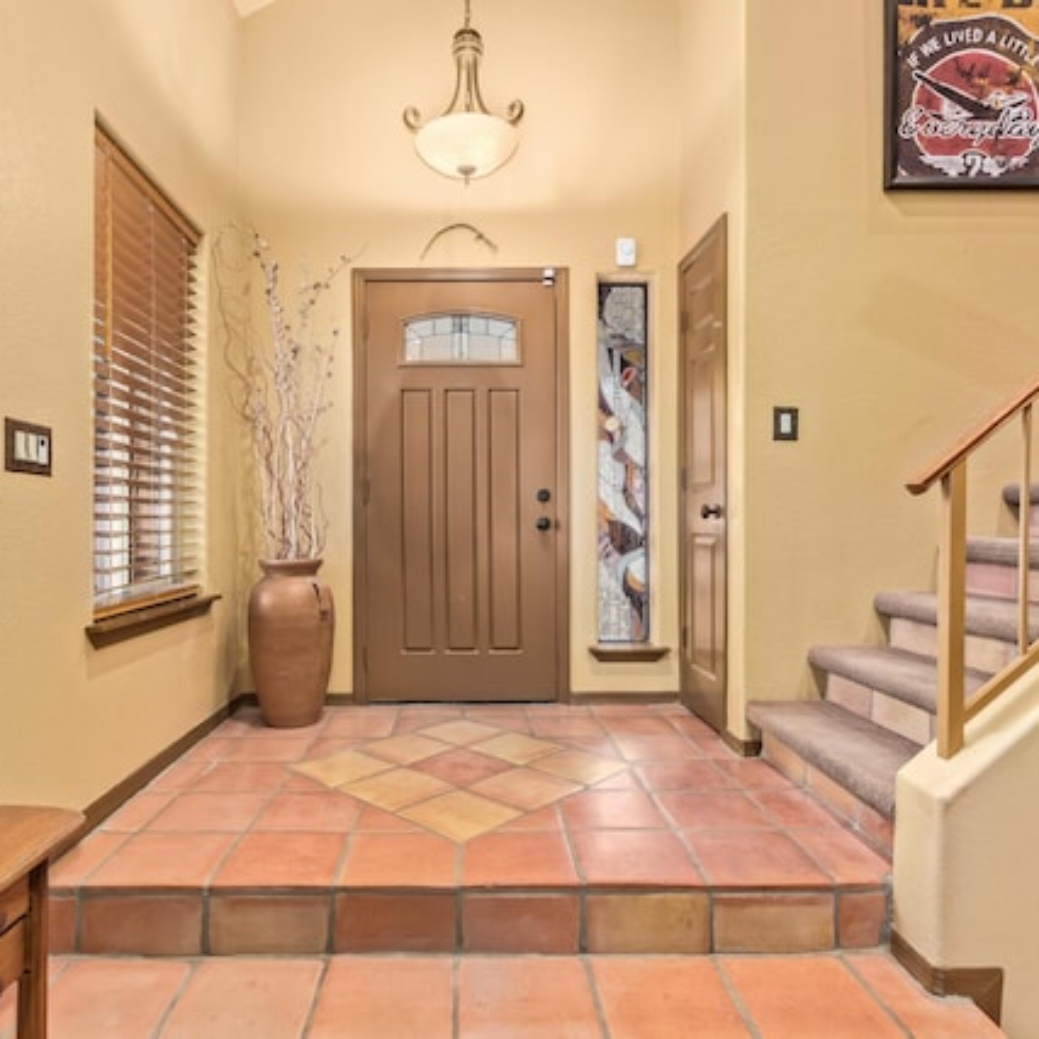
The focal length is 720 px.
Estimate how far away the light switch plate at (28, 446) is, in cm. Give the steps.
Edges: (27, 421), (27, 474)
True size: about 13.2 cm
Apparent size = 474 - 421 = 53 px
Depth = focal length * true size / apparent size = 720 * 13.2 / 53 = 179.3 cm
